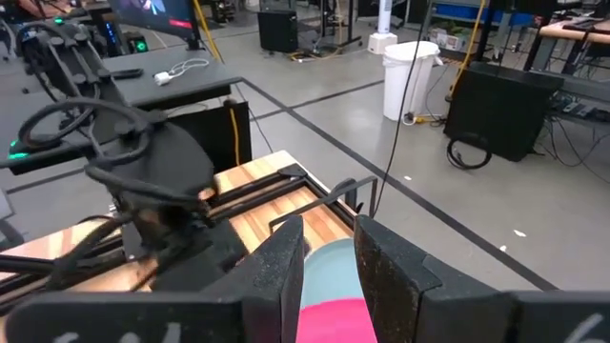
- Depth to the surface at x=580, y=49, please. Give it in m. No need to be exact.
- approximately 2.25 metres
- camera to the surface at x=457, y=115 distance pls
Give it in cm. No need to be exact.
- approximately 248 centimetres
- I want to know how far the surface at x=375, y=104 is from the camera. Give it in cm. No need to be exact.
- approximately 343 centimetres
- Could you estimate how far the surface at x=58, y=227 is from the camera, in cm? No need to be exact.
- approximately 202 centimetres
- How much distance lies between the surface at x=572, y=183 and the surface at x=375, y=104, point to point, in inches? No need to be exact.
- approximately 74 inches
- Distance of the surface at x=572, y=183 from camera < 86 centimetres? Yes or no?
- no
